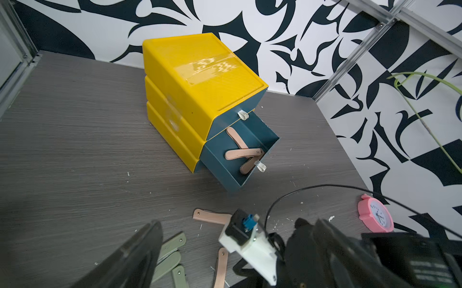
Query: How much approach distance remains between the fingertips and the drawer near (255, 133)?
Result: about 35.9 cm
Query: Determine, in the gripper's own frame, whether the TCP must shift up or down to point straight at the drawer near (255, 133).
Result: down
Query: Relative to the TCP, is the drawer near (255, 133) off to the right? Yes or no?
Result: yes
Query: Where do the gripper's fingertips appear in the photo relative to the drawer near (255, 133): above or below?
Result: below
